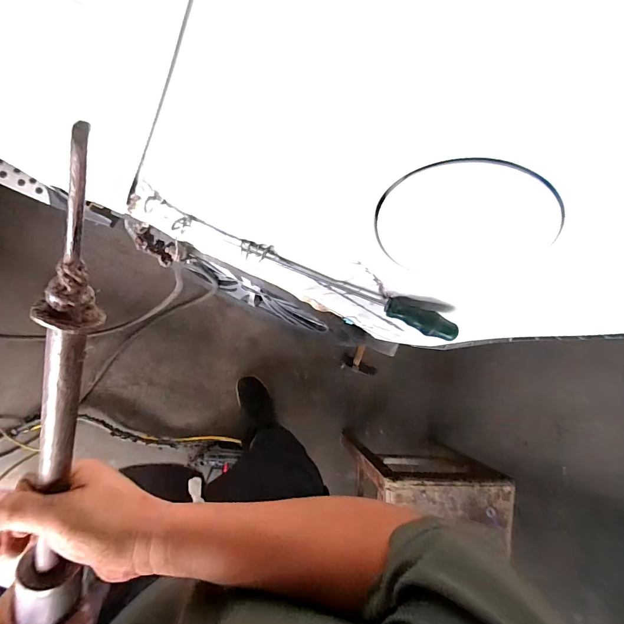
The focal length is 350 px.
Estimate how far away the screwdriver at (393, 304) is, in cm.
45.3
